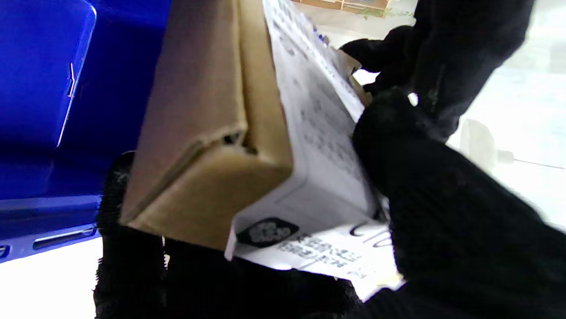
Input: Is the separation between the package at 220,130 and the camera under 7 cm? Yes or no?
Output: yes
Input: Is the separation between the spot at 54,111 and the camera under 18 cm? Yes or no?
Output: no
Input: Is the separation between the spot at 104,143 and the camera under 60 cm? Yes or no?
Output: yes
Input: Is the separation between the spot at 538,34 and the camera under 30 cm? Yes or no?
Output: no
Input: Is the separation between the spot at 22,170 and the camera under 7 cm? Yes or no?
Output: no
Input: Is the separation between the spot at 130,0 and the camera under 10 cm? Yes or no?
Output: no
